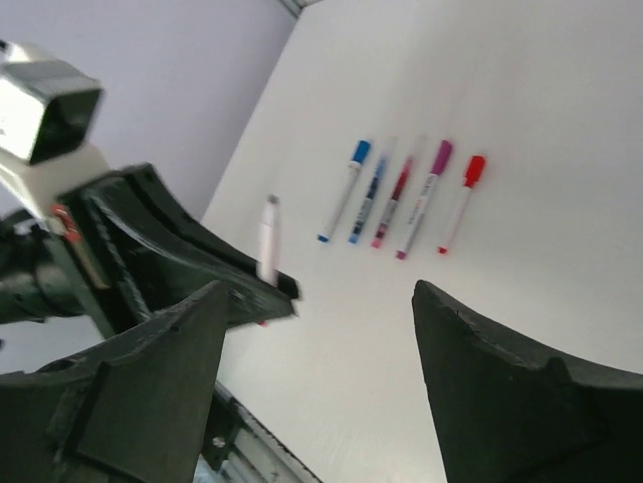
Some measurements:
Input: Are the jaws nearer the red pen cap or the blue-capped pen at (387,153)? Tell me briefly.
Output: Should be the red pen cap.
